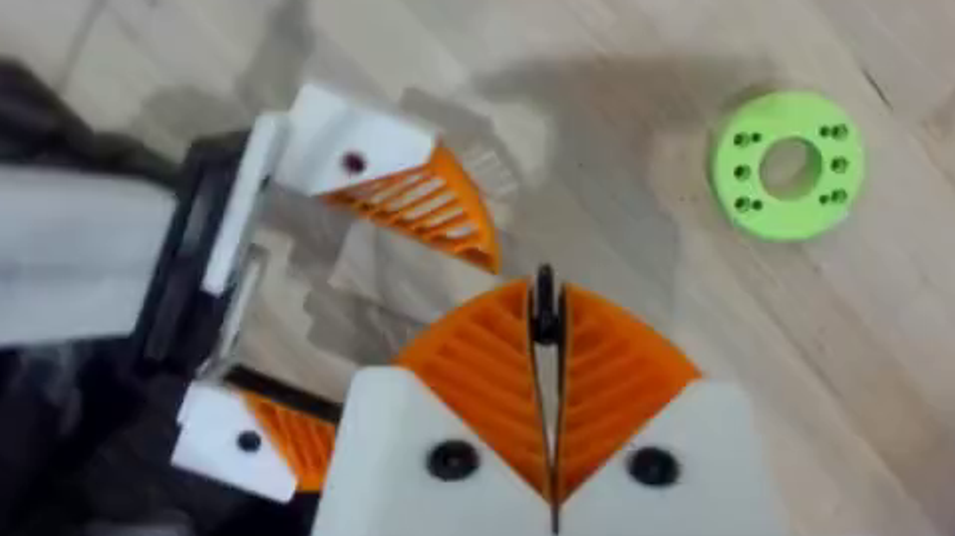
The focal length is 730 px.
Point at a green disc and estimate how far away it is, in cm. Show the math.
Location: (790, 114)
Opposite edges: (712, 166), (864, 166)
Span in the image = 864 - 712 = 152 px
Actual span ≈ 9.0 cm
Depth = focal length * actual span / span in the image = 730 * 9.0 / 152 = 43.2 cm
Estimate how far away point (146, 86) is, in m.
0.44
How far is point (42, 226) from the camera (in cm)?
22.1
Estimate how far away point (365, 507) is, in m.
0.13
